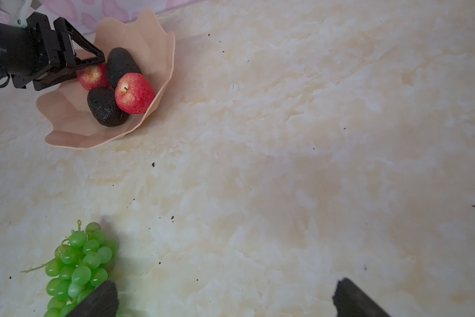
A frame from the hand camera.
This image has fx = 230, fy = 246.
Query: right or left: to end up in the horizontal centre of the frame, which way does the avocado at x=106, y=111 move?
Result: right
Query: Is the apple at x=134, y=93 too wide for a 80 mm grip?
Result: no
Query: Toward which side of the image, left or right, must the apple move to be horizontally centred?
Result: right
